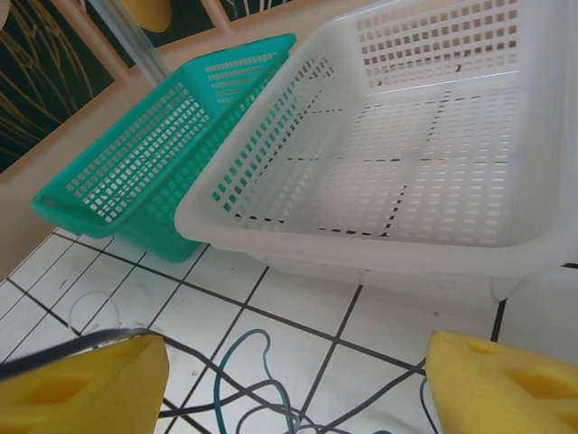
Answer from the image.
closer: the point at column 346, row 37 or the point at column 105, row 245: point at column 346, row 37
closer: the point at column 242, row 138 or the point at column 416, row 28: point at column 242, row 138
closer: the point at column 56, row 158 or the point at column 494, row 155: point at column 494, row 155
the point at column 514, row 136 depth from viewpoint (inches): 12.6
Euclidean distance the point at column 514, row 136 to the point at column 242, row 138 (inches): 9.8
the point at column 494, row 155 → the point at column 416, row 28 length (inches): 7.1
